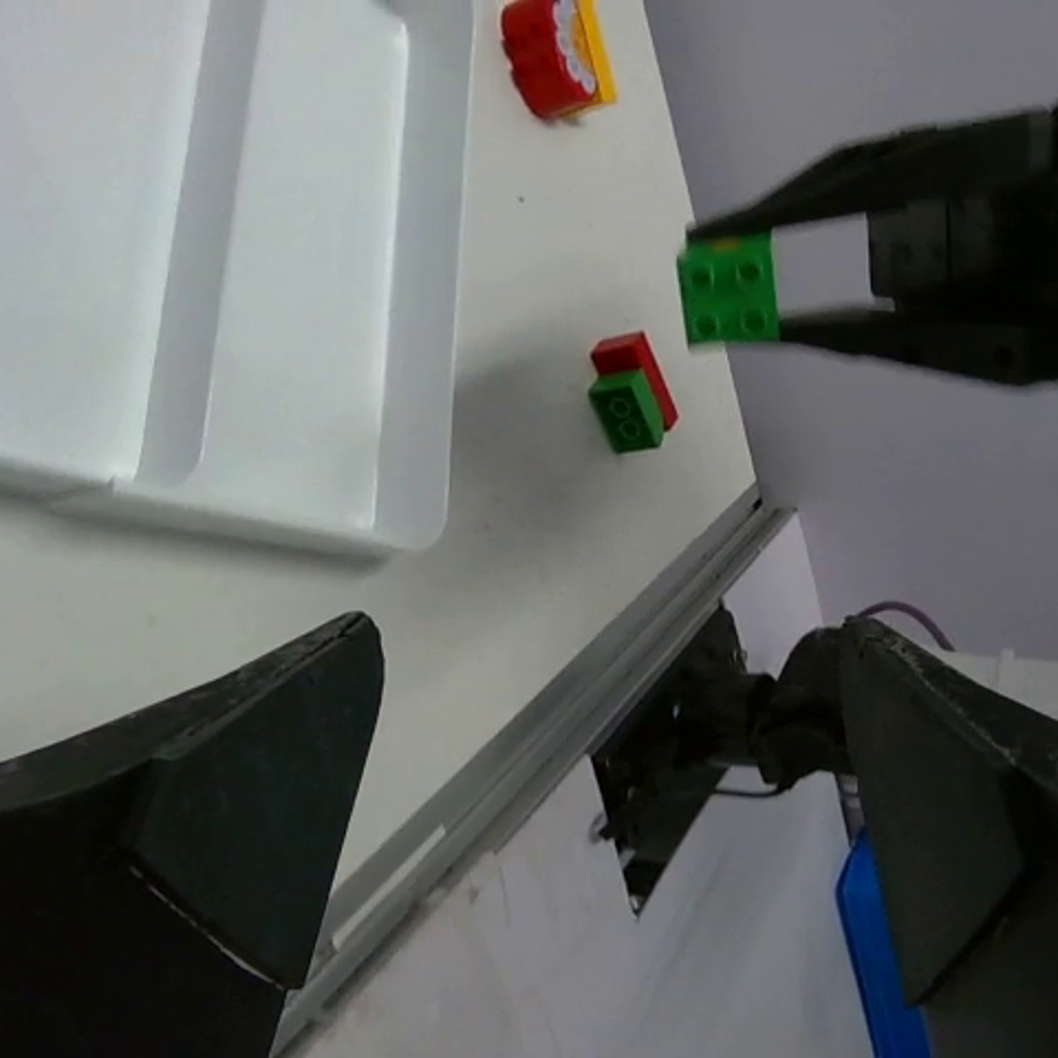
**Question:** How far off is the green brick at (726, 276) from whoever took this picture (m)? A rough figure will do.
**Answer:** About 0.28 m

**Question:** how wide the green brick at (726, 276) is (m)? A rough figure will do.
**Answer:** About 0.03 m

